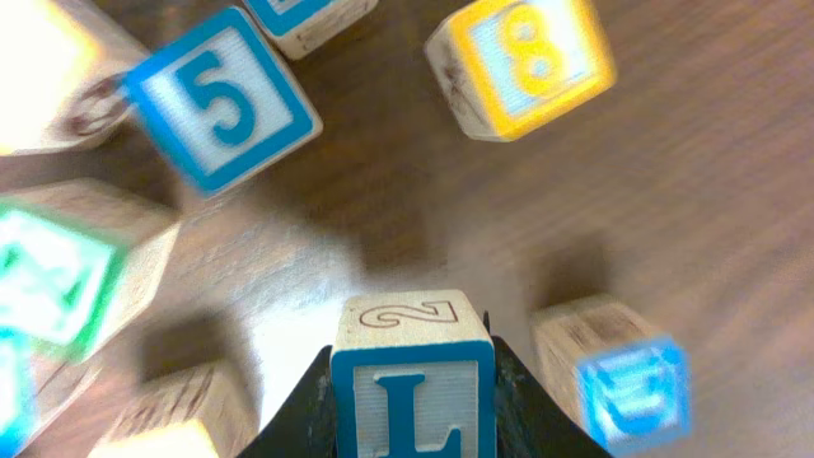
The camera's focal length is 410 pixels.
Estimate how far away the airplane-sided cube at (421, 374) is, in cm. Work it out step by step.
Actual size ≈ 2.9 cm
Edge pixels: (332, 374), (494, 374)
Size in the image = 494 − 332 = 162 px
Distance from the camera = focal length × actual size ÷ size in the image = 410 × 2.9 ÷ 162 = 7.3 cm
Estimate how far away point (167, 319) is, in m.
0.13
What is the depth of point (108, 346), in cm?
12.7
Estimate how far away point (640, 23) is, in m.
0.13
